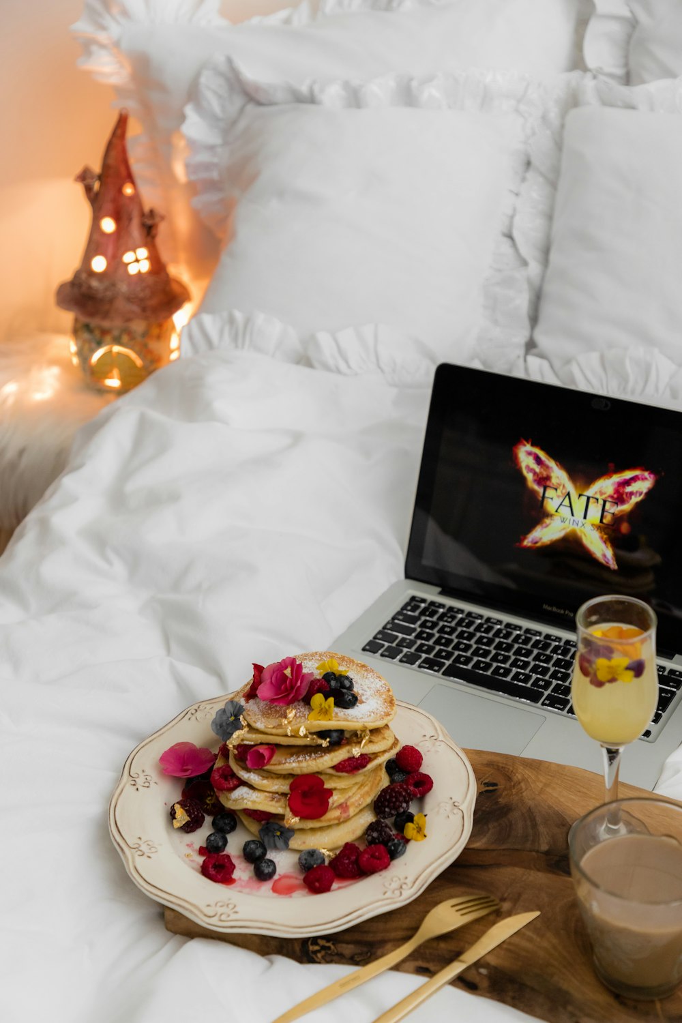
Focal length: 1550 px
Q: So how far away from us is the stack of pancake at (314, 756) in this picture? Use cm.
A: Roughly 112.2 centimetres.
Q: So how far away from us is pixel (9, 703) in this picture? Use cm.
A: Roughly 125.8 centimetres.
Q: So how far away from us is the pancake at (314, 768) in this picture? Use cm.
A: Roughly 111.9 centimetres.
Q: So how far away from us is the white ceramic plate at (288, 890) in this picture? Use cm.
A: Roughly 108.9 centimetres.
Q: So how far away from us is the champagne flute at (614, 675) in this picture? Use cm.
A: Roughly 108.2 centimetres.
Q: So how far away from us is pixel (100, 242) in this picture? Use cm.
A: Roughly 208.6 centimetres.
